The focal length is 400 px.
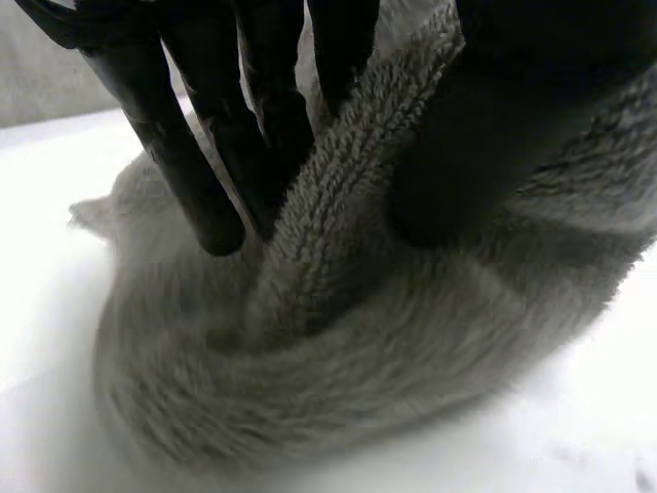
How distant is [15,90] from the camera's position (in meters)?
0.51

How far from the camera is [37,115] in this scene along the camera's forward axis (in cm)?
53.4

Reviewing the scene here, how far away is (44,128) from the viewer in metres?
0.49

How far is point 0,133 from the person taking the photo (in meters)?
0.49

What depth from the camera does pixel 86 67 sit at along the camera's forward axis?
0.56m

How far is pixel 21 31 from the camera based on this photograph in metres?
0.50

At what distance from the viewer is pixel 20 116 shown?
0.52 m
